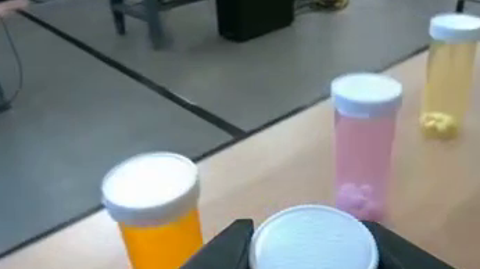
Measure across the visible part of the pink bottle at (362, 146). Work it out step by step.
True size: about 2.3 cm
Edges: (333, 146), (391, 146)
Apparent size = 391 - 333 = 58 px
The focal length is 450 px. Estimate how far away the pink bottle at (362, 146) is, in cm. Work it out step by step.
Distance from the camera = focal length * true size / apparent size = 450 * 2.3 / 58 = 17.8 cm
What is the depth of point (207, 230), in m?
0.196
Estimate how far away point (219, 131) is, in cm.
228.7
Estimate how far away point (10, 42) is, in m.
3.536
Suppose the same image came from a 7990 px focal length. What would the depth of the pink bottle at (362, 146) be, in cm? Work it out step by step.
Distance from the camera = focal length * true size / apparent size = 7990 * 2.3 / 58 = 316.8 cm
